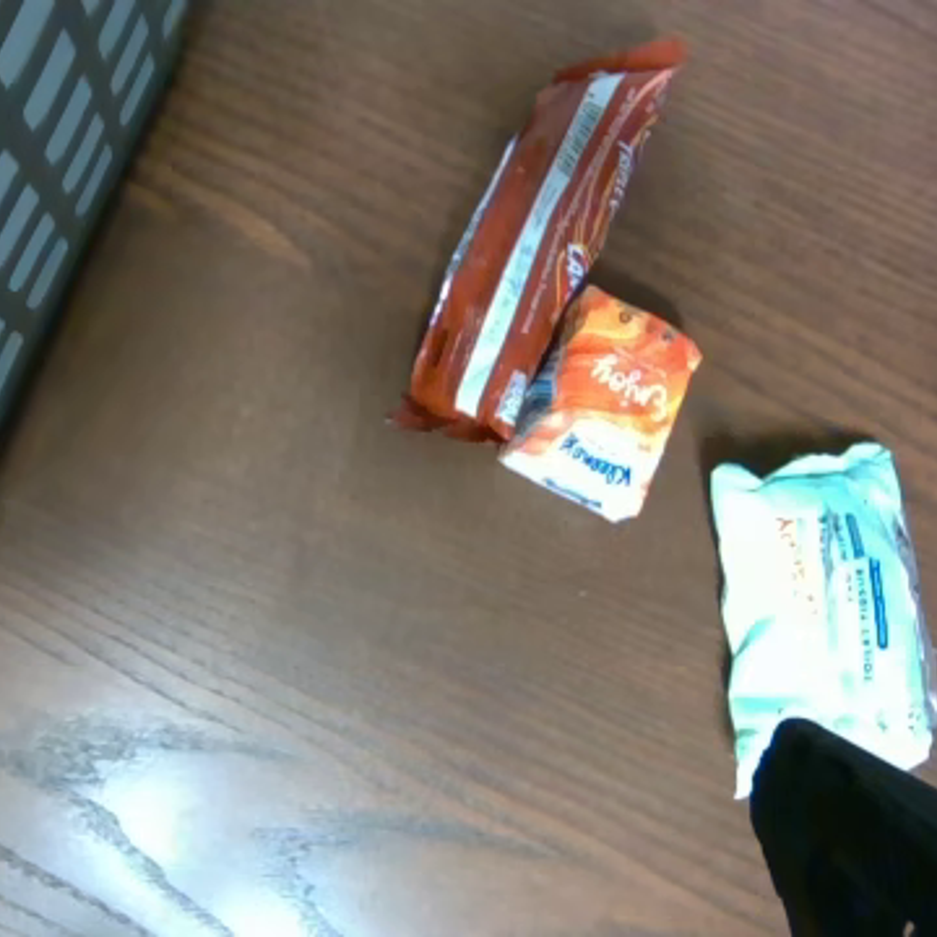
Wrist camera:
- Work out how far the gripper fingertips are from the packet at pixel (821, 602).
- 10.9 inches
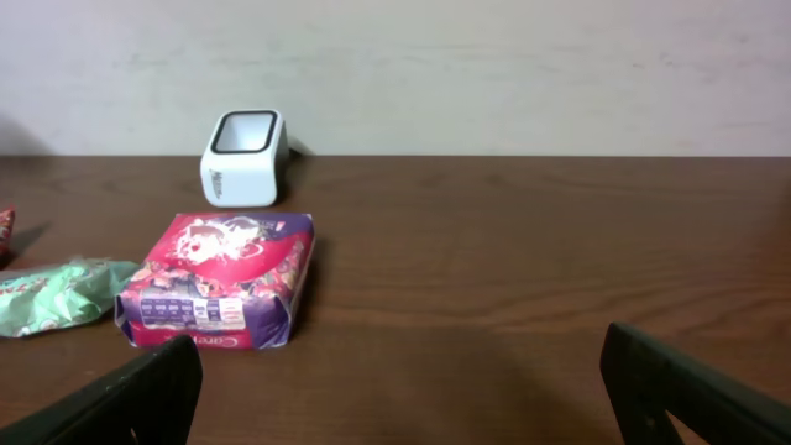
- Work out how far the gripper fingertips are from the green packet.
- 13.1 inches
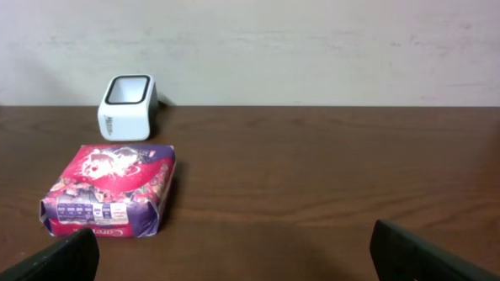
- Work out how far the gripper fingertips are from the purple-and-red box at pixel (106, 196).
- 8.9 inches
